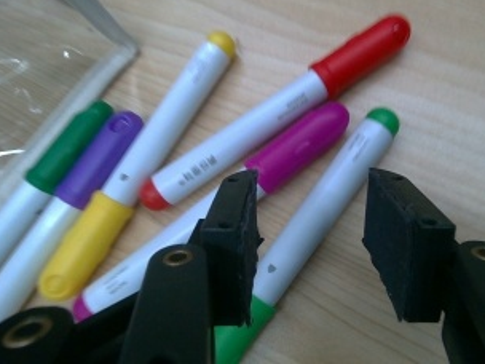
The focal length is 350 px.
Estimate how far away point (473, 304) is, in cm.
6.0
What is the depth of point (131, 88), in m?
0.175
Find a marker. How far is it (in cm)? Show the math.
Pixel: (377, 43)
Opposite edges: (144, 205), (407, 23)
Size in the image = √((407 − 144)² + (205 − 23)²) = 320 px
Actual size ≈ 13.7 cm
Depth = focal length × actual size ÷ size in the image = 350 × 13.7 ÷ 320 = 15.0 cm
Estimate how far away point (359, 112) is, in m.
0.155
